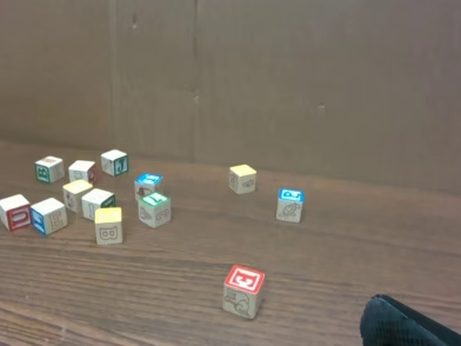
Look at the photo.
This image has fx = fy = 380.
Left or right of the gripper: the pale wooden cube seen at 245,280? The answer is right.
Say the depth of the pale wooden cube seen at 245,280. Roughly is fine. Roughly 0.33 m from the viewpoint.
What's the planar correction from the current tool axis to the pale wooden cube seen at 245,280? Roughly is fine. The gripper should go 0.06 m right and 0.15 m down.
